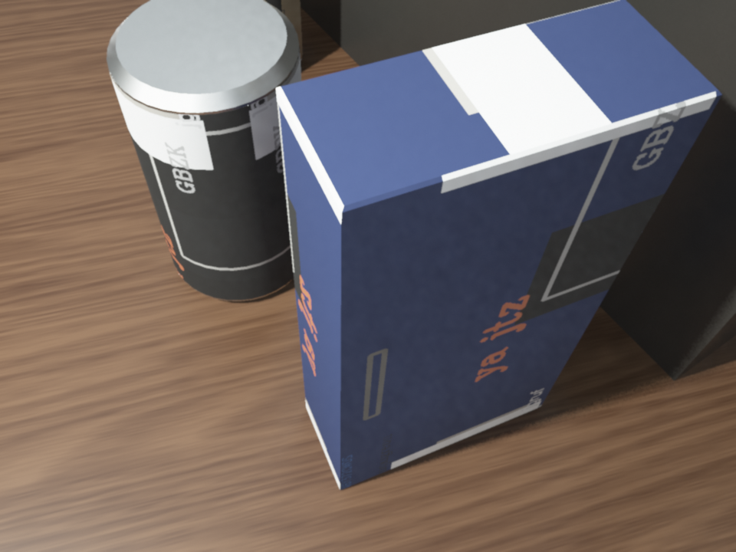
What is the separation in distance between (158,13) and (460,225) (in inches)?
6.10

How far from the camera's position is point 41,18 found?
0.436 m

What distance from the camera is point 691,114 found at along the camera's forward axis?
0.159m

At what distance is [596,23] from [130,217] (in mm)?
253

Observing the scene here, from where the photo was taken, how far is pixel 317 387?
0.801ft

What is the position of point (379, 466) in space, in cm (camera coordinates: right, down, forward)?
(0.5, 7.4, 27.2)

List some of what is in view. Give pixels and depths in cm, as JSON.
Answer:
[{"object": "can", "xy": [211, 135], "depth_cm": 23.4}]

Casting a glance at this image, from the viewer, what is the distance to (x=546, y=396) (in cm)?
29.0

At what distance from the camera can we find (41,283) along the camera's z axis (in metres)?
0.326

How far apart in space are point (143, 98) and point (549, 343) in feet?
0.517

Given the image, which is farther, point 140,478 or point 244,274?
point 244,274

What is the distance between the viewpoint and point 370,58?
15.94 inches

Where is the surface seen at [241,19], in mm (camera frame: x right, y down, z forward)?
(-44, -90, 247)

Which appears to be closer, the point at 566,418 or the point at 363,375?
the point at 363,375

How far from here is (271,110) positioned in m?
0.239

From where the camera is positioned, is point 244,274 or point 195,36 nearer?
point 195,36

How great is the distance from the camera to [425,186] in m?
0.139

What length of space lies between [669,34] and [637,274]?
10.5 cm
